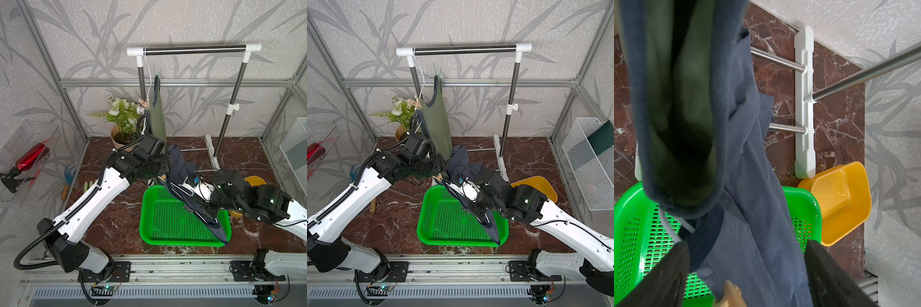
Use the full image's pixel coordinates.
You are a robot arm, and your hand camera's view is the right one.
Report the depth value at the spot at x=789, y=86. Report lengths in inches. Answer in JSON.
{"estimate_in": 19}
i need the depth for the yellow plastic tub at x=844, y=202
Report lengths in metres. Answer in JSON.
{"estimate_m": 0.59}
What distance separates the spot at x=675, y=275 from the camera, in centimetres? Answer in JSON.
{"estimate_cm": 7}
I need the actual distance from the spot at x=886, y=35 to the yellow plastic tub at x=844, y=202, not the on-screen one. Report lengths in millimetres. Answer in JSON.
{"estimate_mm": 517}
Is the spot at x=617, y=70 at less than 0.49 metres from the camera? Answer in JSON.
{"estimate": true}
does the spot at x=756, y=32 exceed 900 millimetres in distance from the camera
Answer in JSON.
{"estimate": false}
